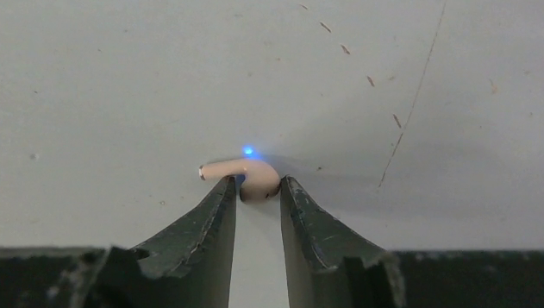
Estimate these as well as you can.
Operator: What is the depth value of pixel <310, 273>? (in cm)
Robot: 5.9 centimeters.
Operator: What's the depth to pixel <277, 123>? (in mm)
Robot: 144 millimeters.
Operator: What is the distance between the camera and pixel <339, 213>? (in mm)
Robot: 158 millimeters.
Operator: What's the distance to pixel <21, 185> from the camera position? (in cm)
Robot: 14.7 centimeters.
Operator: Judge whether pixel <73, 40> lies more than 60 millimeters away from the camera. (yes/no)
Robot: Yes.
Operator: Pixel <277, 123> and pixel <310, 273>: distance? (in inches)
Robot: 3.5 inches.
